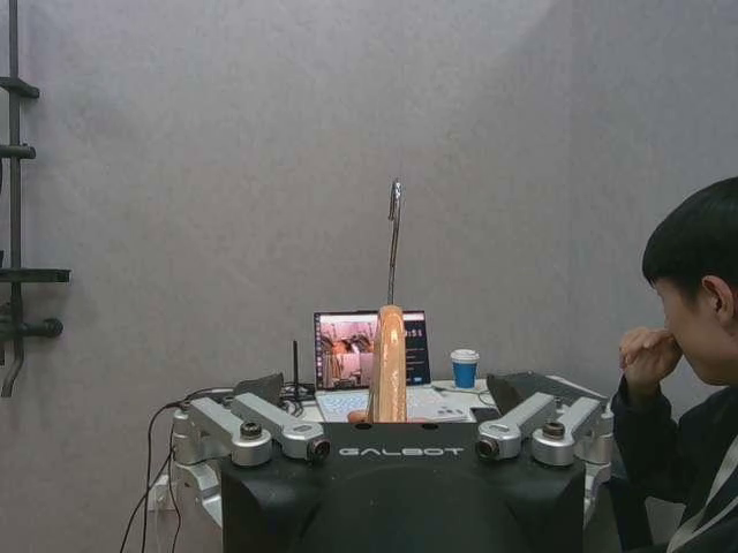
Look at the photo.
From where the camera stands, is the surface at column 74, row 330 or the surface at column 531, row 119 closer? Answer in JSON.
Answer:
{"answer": "surface at column 74, row 330"}
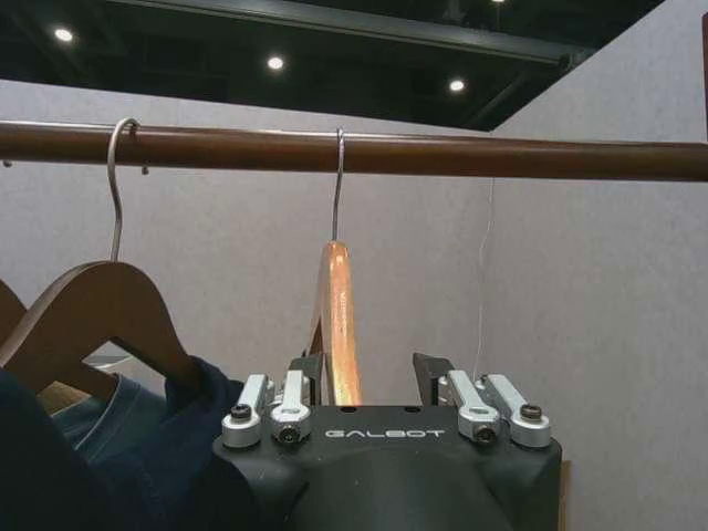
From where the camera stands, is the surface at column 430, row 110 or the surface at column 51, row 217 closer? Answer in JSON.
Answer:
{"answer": "surface at column 51, row 217"}
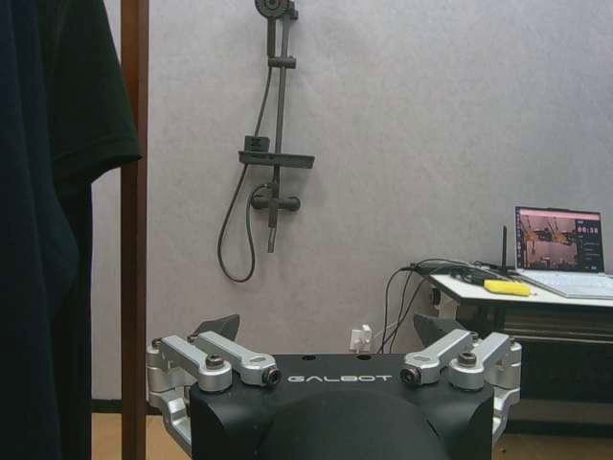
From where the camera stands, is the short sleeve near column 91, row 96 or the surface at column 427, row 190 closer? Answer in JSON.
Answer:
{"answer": "short sleeve near column 91, row 96"}
